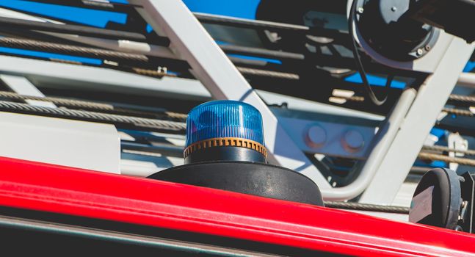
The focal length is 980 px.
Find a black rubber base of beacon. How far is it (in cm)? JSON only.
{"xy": [247, 180], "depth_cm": 167.1}
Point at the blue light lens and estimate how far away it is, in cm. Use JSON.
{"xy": [224, 122], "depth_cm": 179.3}
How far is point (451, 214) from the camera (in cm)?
168.9
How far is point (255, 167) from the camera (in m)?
1.683
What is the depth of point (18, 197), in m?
1.382
